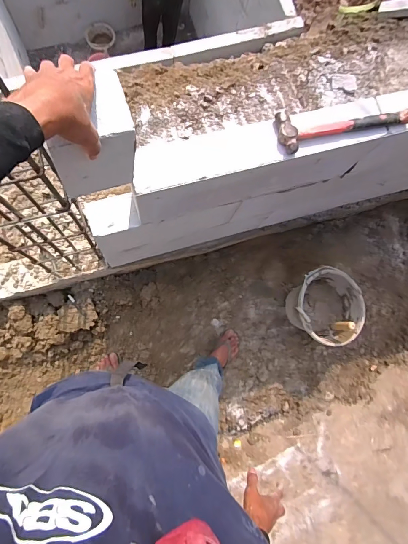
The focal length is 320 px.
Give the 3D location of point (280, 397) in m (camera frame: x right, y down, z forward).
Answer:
(0.328, 0.553, 1.397)

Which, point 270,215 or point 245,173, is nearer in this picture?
point 245,173

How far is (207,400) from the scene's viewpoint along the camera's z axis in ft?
2.372

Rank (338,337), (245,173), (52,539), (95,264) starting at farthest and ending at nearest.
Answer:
1. (338,337)
2. (95,264)
3. (245,173)
4. (52,539)

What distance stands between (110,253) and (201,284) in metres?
0.429

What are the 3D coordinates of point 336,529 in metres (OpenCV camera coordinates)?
(0.517, 1.023, 1.250)

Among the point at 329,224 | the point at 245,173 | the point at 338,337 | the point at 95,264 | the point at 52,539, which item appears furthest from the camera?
the point at 329,224

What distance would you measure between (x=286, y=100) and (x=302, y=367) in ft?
3.629

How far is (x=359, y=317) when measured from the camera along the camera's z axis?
4.068 ft

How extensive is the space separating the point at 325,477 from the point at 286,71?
1.675 m

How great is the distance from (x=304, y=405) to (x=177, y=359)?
60.5cm

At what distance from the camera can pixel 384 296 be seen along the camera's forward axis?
4.637 feet

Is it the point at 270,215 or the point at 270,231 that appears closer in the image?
the point at 270,215

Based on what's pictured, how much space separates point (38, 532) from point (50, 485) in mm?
38

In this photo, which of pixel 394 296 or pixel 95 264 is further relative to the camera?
pixel 394 296

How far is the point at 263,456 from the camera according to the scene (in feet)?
4.476

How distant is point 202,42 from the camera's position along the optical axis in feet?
5.721

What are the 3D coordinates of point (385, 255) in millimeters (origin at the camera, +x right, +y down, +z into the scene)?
(758, -64, 1414)

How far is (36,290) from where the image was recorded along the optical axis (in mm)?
1142

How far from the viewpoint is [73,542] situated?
6.66 inches

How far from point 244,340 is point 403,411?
2.559 ft

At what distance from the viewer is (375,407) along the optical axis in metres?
1.427

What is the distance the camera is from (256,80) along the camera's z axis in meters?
1.362
